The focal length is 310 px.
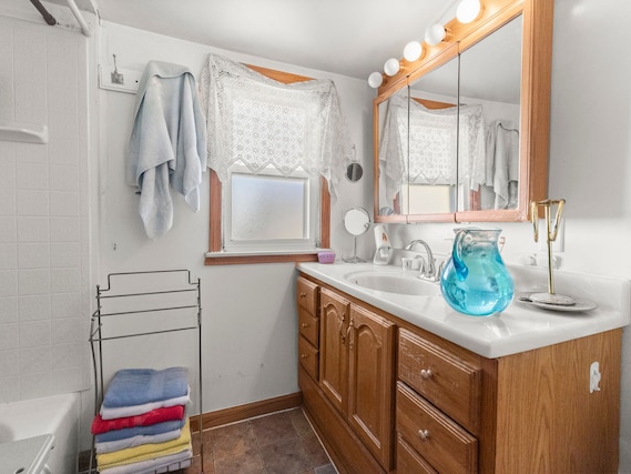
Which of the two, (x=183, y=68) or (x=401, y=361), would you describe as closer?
(x=401, y=361)

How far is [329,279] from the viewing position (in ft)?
4.89

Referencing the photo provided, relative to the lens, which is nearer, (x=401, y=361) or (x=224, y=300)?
(x=401, y=361)

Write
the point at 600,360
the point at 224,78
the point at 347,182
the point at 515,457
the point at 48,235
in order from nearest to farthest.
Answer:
the point at 515,457 → the point at 600,360 → the point at 48,235 → the point at 224,78 → the point at 347,182

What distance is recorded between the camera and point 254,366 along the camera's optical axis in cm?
188

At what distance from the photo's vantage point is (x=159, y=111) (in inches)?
57.8

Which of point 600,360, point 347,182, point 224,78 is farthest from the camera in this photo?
point 347,182

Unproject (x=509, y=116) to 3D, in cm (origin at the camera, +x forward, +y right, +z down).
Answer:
(116, 73, -45)

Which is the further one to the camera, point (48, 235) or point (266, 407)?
point (266, 407)

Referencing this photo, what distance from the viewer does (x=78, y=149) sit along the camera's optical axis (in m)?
1.47

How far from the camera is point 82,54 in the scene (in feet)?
4.74

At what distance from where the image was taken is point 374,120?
79.1 inches

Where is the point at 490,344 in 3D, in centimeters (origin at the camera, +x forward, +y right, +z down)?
(71, 40, 25)

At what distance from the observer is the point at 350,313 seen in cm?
133

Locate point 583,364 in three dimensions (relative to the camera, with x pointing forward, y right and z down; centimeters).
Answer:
(86, 75, 35)

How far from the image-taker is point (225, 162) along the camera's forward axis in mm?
1685

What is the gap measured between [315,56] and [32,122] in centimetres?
142

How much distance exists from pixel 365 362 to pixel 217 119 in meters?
1.41

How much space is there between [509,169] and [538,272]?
1.30 feet

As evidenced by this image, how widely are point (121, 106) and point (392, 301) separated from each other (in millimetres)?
1584

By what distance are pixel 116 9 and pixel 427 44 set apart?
1.48 m

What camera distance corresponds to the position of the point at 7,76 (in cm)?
135

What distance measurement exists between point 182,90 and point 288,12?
2.07 ft
